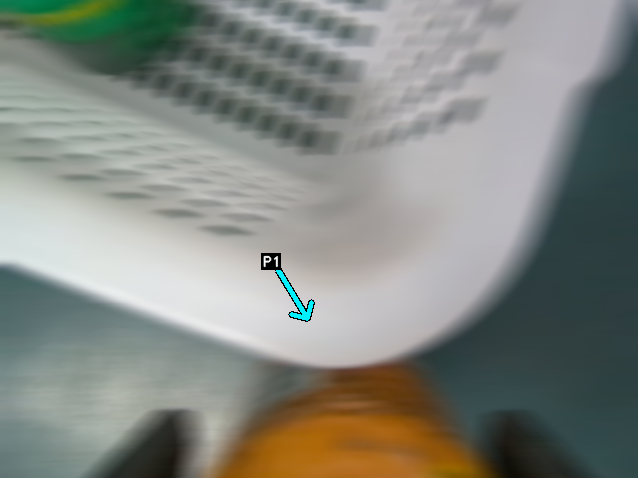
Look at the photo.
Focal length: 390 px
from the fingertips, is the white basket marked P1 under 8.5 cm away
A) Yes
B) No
A)
